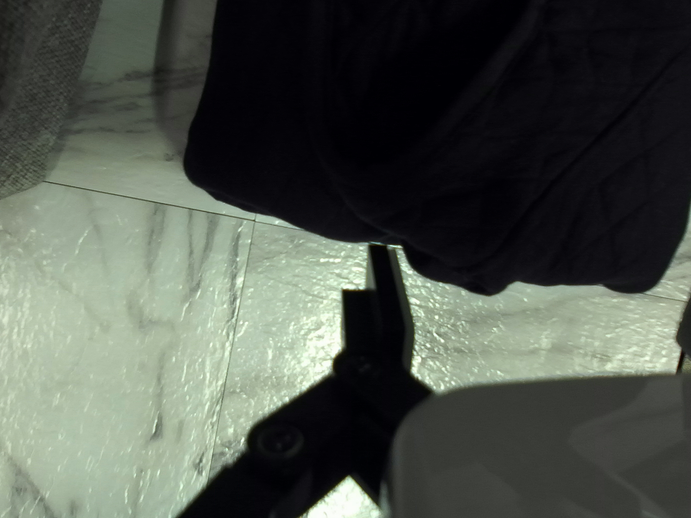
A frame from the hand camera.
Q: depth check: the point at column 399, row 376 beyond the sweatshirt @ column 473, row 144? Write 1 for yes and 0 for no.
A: 0
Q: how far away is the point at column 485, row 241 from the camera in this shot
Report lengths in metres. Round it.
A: 0.19 m
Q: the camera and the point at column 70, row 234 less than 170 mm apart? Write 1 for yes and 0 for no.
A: 0
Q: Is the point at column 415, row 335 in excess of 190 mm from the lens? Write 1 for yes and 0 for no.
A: 1
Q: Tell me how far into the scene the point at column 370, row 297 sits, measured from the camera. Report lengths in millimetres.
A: 130 mm
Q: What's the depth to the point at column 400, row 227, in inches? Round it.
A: 7 in
